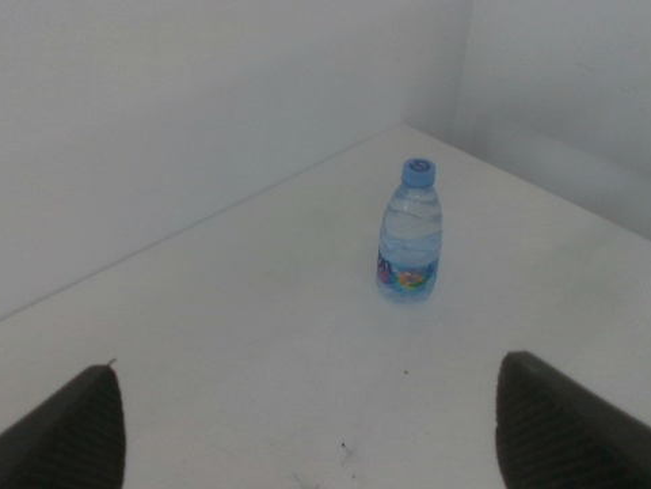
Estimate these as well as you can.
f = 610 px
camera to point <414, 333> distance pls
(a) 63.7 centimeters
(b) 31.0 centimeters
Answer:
a
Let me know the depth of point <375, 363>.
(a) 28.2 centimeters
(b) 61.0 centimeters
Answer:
b
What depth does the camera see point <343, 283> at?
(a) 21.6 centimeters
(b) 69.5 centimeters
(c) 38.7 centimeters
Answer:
b
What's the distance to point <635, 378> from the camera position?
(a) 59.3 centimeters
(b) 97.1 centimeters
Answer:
a
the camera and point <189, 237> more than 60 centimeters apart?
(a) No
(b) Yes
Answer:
b
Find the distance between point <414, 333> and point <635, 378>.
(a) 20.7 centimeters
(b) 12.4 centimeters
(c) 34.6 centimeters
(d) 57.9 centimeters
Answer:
a
